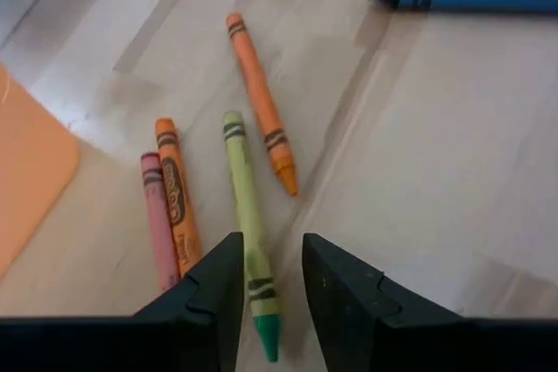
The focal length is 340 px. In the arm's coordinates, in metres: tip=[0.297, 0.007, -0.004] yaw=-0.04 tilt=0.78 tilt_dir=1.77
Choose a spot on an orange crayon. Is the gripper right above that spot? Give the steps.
Orange crayon: at (182, 217)
Going straight down, the gripper lands at: (277, 251)
Offset right in the picture ≈ -0.034 m
Offset up in the picture ≈ 0.014 m
Picture right, in the arm's axes = (cos(yaw), sin(yaw)) = (cos(-0.04), sin(-0.04)) = (0.999, -0.040)
Picture up, in the arm's axes = (-sin(yaw), cos(yaw)) = (0.040, 0.999)
Move = offset right × picture right + offset up × picture up = -0.034 × (0.999, -0.040) + 0.014 × (0.040, 0.999) = (-0.033, 0.015) m
Target = tip + move = (0.297, 0.007) + (-0.033, 0.015) = (0.264, 0.022) m
Length of the move = √((-0.033)² + 0.015²) = 0.036 m
Lined up (within 0.02 m)? 0.036 ≥ 0.02, so no
